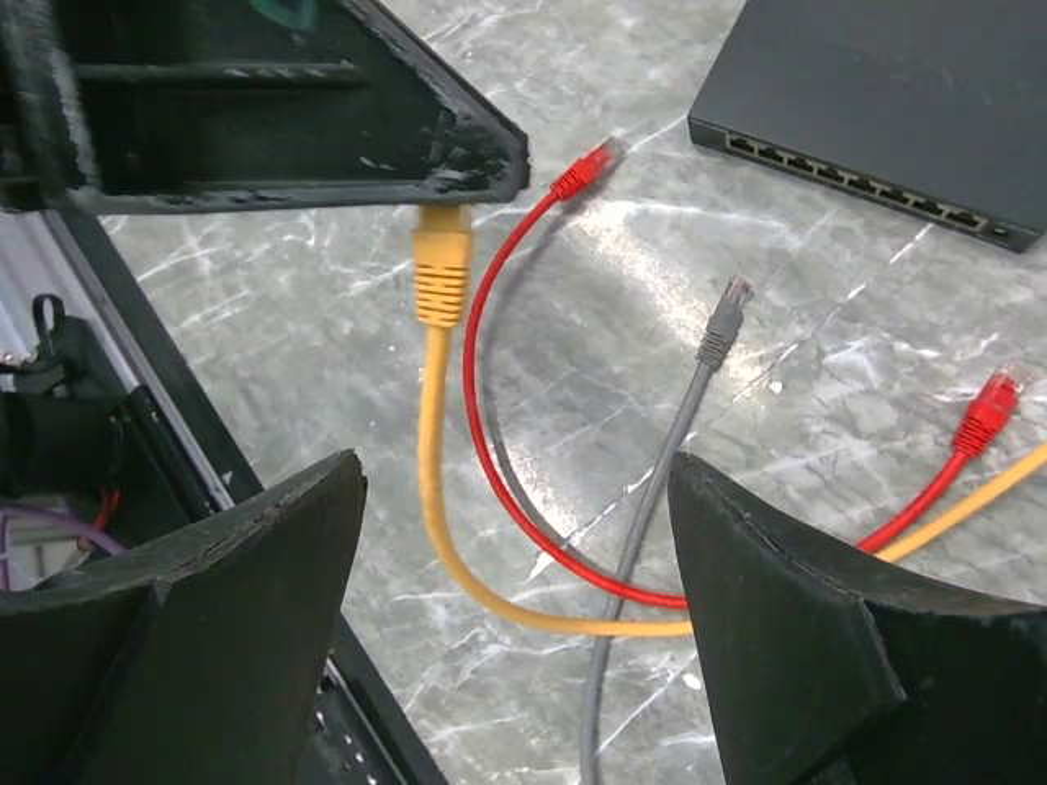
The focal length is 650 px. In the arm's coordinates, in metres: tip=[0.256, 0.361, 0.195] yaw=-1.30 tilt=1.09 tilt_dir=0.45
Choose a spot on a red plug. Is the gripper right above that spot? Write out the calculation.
Red plug: at (591, 167)
Going straight down, the gripper lands at: (646, 490)
Offset right in the picture: about -0.021 m
Offset up in the picture: about 0.165 m
Picture right, in the arm's axes = (cos(yaw), sin(yaw)) = (cos(-1.30), sin(-1.30)) = (0.267, -0.964)
Picture up, in the arm's axes = (-sin(yaw), cos(yaw)) = (0.964, 0.267)
Move = offset right * picture right + offset up * picture up = -0.021 * (0.267, -0.964) + 0.165 * (0.964, 0.267) = (0.153, 0.064) m
Goal = tip + move = (0.256, 0.361) + (0.153, 0.064) = (0.409, 0.425) m
Length of the move = sqrt(0.153^2 + 0.064^2) = 0.166 m
Lined up (within 0.02 m)? 0.166 >= 0.02, so no
